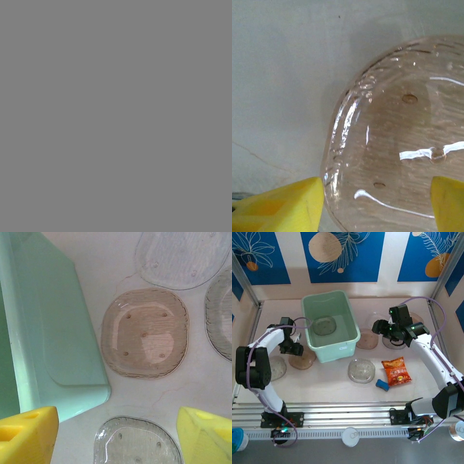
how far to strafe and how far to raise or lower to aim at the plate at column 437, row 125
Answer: Right 38 millimetres, up 14 millimetres
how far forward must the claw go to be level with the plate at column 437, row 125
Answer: Approx. 36 millimetres
